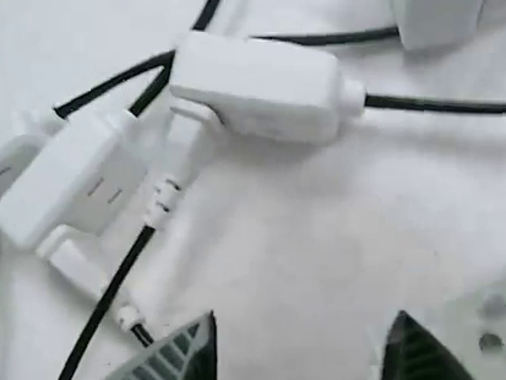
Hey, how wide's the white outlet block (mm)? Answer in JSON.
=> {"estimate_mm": 26}
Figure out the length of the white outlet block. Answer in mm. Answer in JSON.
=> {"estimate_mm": 51}
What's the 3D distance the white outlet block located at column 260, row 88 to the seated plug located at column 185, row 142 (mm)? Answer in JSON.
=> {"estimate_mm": 26}
